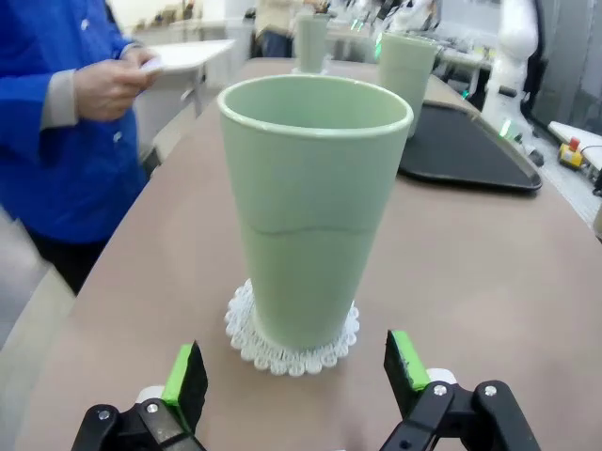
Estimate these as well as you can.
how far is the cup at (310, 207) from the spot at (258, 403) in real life 13.6 centimeters
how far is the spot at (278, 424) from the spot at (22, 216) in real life 53.7 centimeters
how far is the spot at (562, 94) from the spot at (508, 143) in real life 384.8 centimeters
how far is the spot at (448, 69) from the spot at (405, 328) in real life 278.5 centimeters
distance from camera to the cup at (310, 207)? 13.4 centimeters
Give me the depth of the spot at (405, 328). 24.3 centimeters
